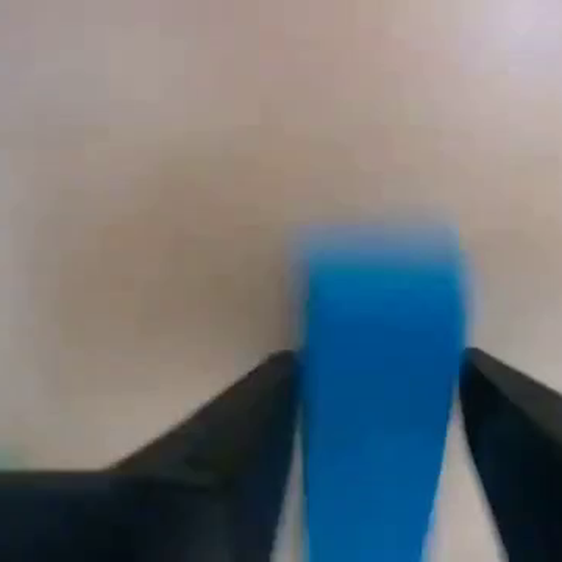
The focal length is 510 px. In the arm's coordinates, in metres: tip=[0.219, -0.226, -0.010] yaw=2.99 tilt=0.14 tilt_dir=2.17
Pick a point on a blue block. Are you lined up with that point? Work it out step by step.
Blue block: at (384, 280)
Where the gripper would land: (384, 373)
Error right in the image ≈ -0.004 m
Error up in the image ≈ 0.029 m
Image right, in the arm's axes = (cos(yaw), sin(yaw)) = (cos(2.99), sin(2.99)) = (-0.989, 0.151)
Image up, in the arm's axes = (-sin(yaw), cos(yaw)) = (-0.151, -0.989)
Move = error right × image right + error up × image up = -0.004 × (-0.989, 0.151) + 0.029 × (-0.151, -0.989) = (0.000, -0.029) m
Goal = tip + move = (0.219, -0.226) + (0.000, -0.029) = (0.219, -0.255) m
Distance to move = √(0.000² + (-0.029)²) = 0.029 m
Lined up (within 0.02 m)? 0.029 ≥ 0.02, so no
